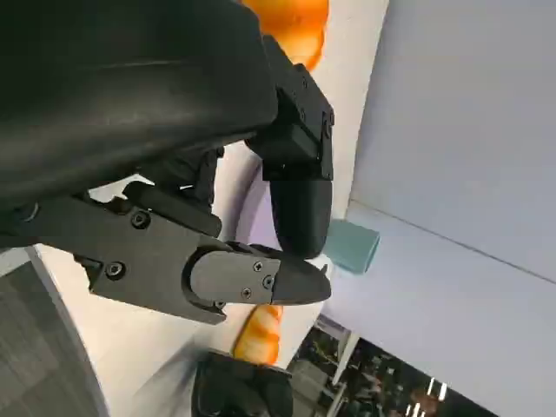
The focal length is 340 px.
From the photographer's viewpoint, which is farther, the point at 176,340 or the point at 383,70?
the point at 383,70

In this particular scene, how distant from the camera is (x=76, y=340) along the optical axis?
0.21 meters

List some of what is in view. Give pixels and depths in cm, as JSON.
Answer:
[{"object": "teal mug", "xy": [352, 248], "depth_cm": 58.3}]

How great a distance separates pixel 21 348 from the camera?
905 millimetres

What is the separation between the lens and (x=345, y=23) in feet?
1.29

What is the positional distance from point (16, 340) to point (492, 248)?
113.1 cm

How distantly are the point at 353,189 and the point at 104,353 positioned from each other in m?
0.54

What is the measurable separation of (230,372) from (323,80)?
1.096ft

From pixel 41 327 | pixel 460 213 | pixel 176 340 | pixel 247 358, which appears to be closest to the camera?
pixel 176 340

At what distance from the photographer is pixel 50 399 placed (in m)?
1.05

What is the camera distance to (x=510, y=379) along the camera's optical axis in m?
0.68

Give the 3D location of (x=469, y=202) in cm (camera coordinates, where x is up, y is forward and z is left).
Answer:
(1.2, 56.7, -31.1)

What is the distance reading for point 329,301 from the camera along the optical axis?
880mm

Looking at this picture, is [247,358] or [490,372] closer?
[247,358]

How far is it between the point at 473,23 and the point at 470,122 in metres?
0.13

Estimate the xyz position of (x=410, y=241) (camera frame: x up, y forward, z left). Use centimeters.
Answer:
(-6.1, 67.1, -25.1)

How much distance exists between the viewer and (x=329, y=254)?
618mm

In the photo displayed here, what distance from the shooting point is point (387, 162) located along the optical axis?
2.030ft
